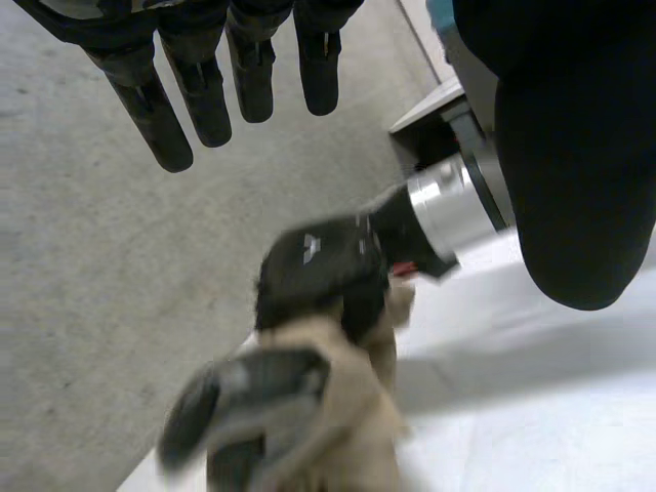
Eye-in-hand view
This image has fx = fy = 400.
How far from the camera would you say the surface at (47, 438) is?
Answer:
55.3 centimetres
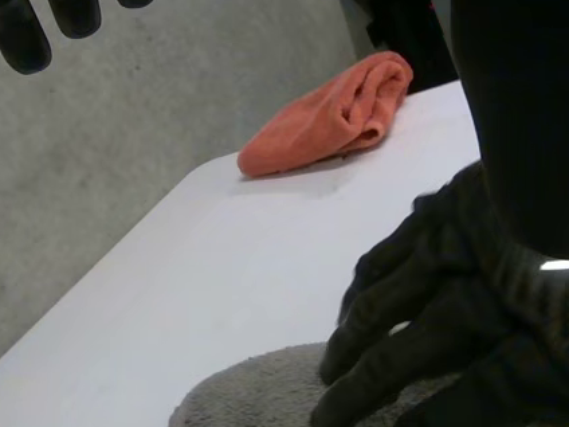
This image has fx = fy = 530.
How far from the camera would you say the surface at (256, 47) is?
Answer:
123.0 centimetres
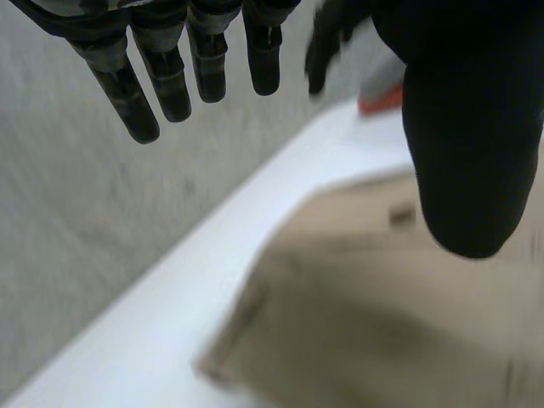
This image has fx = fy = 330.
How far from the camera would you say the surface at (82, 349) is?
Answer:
47.0 centimetres
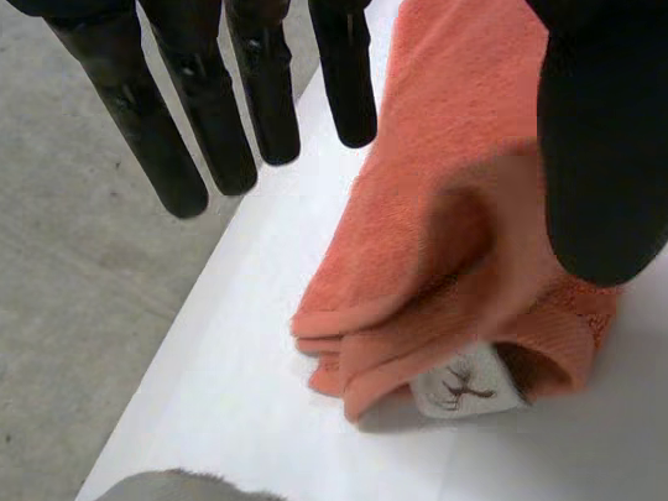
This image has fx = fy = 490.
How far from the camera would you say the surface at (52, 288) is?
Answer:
59.0 centimetres
